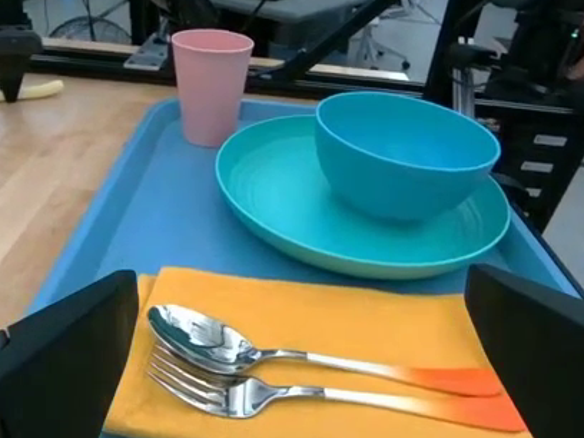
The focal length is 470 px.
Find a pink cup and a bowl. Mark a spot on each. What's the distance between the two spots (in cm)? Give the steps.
Pink cup: at (212, 52), depth ~ 44.0 cm
Bowl: at (415, 148), depth ~ 45.3 cm
Offset in the image plane ~ 21.7 cm
Depth offset = 45.3 - 44.0 = 1.3 cm
Distance = sqrt(offset in the image plane**2 + depth offset**2) = sqrt(21.7**2 + 1.3**2) = 21.7 cm
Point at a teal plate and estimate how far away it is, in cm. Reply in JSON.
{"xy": [272, 182], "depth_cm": 44.5}
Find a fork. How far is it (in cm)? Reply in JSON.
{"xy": [231, 397], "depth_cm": 24.8}
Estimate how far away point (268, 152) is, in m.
0.477
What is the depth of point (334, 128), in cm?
43.8
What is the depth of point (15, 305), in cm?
30.4
